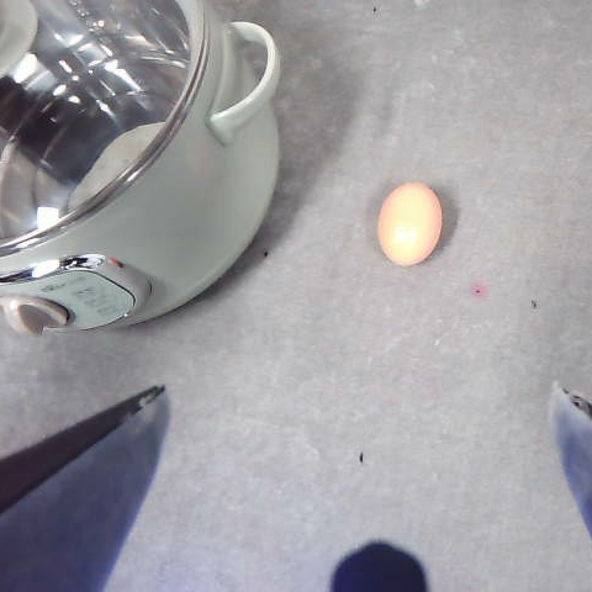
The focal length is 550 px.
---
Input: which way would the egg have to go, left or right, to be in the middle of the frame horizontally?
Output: Left
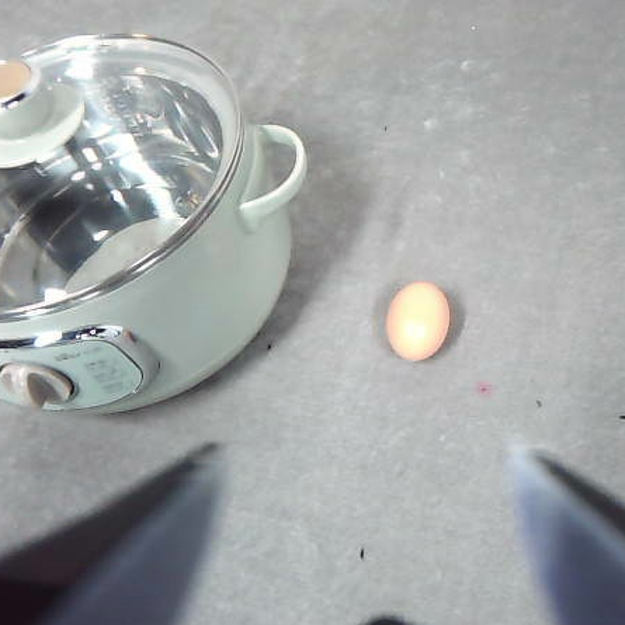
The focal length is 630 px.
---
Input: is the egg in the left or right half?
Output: Right
